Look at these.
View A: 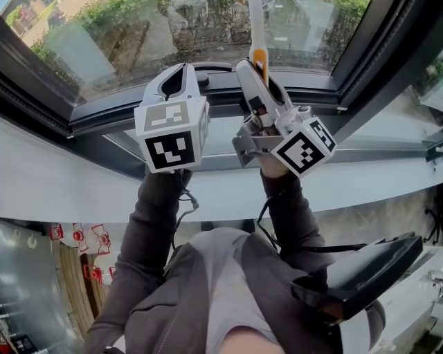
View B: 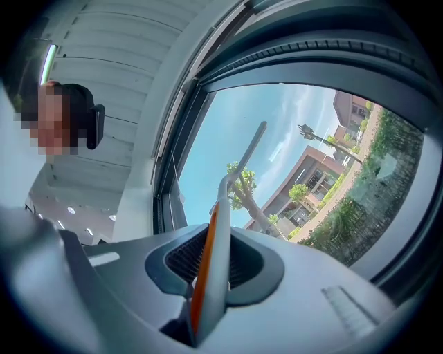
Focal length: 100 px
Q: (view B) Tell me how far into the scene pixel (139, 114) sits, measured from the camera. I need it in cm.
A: 110.4 centimeters.
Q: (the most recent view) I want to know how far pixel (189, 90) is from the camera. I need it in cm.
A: 45.3 centimeters.
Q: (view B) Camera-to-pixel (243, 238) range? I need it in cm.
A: 7.5 centimeters.
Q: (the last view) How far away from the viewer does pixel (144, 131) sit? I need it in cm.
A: 109.2 centimeters.
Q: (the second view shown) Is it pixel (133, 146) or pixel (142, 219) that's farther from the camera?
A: Pixel (133, 146).
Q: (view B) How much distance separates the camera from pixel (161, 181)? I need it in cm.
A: 67.2 centimeters.
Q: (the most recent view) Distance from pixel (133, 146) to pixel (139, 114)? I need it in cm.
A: 49.3 centimeters.
